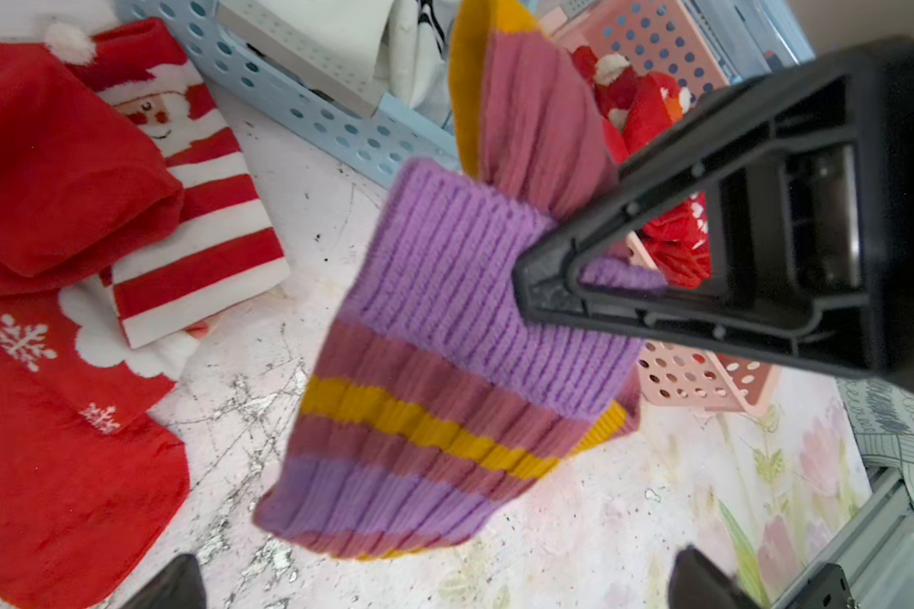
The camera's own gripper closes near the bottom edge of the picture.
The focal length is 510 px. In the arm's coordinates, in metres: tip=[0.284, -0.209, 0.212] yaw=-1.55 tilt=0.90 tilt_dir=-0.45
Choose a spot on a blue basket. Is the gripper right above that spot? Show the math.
Blue basket: pixel (390, 133)
Spot straight below the gripper: (341, 544)
Error right in the picture ≈ 0.044 m
Error up in the picture ≈ 0.181 m
Picture right, in the arm's axes = (cos(yaw), sin(yaw)) = (cos(-1.55), sin(-1.55)) = (0.021, -1.000)
Picture up, in the arm's axes = (-sin(yaw), cos(yaw)) = (1.000, 0.021)
Move = error right × picture right + error up × picture up = 0.044 × (0.021, -1.000) + 0.181 × (1.000, 0.021) = (0.182, -0.040) m
Goal = tip + move = (0.284, -0.209) + (0.182, -0.040) = (0.466, -0.249) m
Distance to move = √(0.182² + (-0.040)²) = 0.186 m
Lined up (within 0.02 m)? 0.186 ≥ 0.02, so no
